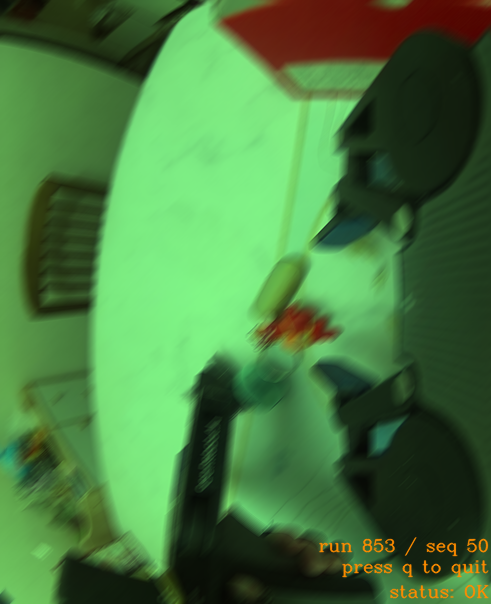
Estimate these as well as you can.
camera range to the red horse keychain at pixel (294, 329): 185 millimeters
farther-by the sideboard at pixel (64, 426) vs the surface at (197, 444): 537 millimeters
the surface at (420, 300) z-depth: 51 millimeters
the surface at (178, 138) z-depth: 272 millimeters
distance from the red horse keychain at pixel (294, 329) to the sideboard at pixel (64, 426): 835 millimeters
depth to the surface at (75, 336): 952 millimeters
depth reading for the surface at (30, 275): 676 millimeters
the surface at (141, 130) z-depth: 316 millimeters
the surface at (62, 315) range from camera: 897 millimeters
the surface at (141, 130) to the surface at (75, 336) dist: 917 millimeters
